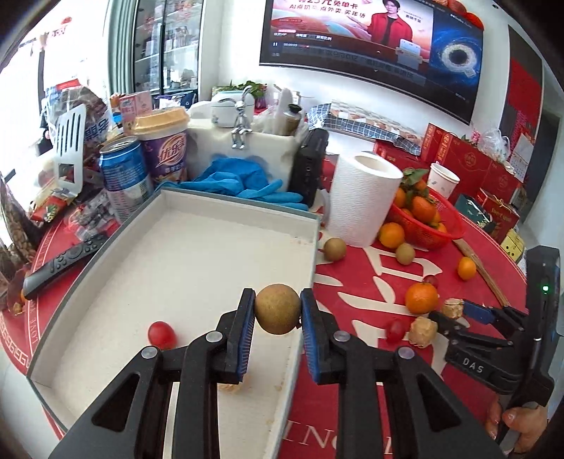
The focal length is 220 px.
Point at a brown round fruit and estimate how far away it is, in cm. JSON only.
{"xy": [277, 313], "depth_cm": 10.1}
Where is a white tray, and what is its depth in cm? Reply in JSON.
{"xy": [197, 254], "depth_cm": 22.1}
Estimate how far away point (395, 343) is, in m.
0.166
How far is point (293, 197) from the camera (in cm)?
27.7
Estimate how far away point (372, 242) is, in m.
0.265
